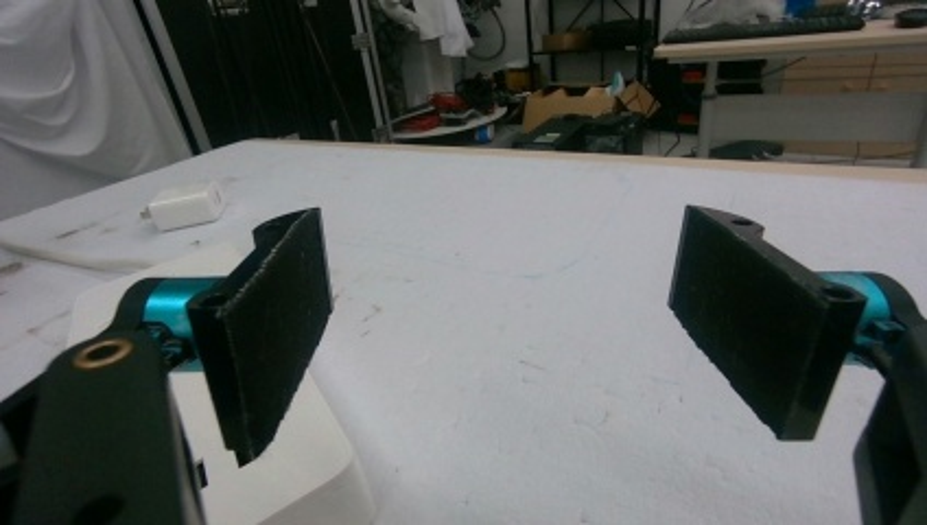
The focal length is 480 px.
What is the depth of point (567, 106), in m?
2.339
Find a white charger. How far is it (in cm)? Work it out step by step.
Pixel: (184, 206)
Edge pixels: (179, 186), (187, 225)
Apparent size = √((187 − 179)² + (225 − 186)²) = 40 px
True size ≈ 3.5 cm
Distance from the camera = focal length × true size / apparent size = 480 × 3.5 / 40 = 42.0 cm
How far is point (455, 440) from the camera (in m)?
0.179
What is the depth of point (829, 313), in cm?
7.0
